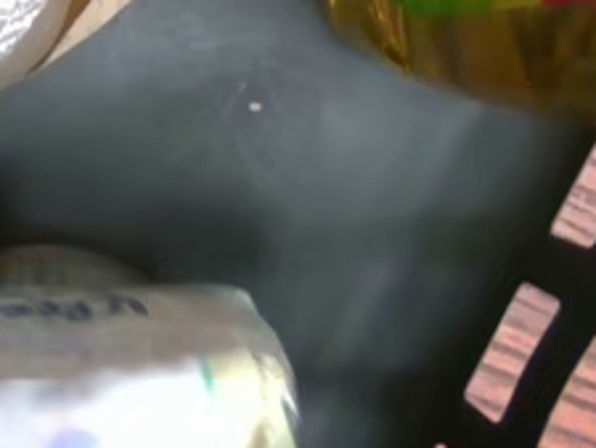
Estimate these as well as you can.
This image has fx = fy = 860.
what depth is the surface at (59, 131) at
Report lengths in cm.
about 16.4 centimeters
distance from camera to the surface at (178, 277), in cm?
about 17.9 centimeters
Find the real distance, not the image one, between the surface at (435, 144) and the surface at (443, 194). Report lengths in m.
about 0.011 meters
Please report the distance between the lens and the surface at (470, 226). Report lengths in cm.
about 19.1 centimeters
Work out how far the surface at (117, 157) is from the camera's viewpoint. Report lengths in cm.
about 16.9 centimeters
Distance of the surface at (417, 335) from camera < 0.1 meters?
no
